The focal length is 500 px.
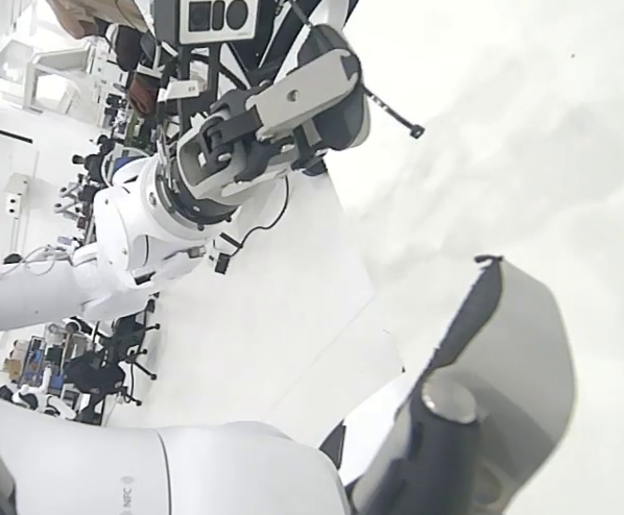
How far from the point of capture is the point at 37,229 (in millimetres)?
5451

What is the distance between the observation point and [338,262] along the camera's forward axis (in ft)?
6.313

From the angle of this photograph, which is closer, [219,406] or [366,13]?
[366,13]

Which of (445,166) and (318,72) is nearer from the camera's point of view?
(318,72)

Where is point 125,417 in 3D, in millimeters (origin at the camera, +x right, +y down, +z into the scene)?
(-1866, 1640, 4451)

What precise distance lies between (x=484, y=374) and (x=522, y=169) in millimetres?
257

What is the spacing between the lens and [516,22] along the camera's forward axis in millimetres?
364

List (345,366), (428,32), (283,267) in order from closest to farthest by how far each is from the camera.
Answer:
(428,32) → (345,366) → (283,267)

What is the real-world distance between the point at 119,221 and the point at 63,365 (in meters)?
4.534

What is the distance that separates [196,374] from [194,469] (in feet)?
9.149

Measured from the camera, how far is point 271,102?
23.6cm

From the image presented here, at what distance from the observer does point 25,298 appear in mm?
525

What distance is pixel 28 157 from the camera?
5.264 meters

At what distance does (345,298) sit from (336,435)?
32.64 inches

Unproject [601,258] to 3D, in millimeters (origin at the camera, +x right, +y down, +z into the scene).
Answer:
(133, 1, 266)

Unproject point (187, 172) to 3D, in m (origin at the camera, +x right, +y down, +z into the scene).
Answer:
(-0.077, -0.053, 0.285)

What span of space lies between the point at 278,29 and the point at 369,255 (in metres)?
1.776

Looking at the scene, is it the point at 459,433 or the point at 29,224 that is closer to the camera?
the point at 459,433

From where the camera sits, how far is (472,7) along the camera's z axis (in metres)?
0.406

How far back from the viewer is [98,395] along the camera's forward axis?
14.084 ft

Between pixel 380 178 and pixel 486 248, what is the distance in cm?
14.6

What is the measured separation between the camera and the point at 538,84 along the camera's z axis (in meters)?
0.330

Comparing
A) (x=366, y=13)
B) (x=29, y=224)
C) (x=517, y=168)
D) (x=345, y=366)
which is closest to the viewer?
(x=517, y=168)
